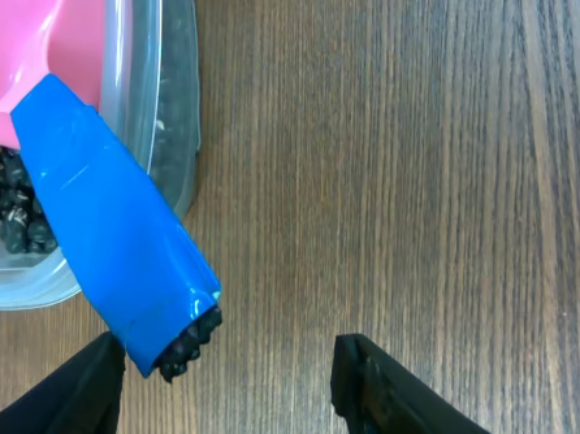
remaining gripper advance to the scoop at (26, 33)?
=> 3.6 inches.
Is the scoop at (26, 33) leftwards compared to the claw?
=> Yes.
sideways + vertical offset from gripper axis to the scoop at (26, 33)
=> Left by 3.0 inches, up by 2.5 inches.
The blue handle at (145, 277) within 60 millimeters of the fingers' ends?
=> Yes.
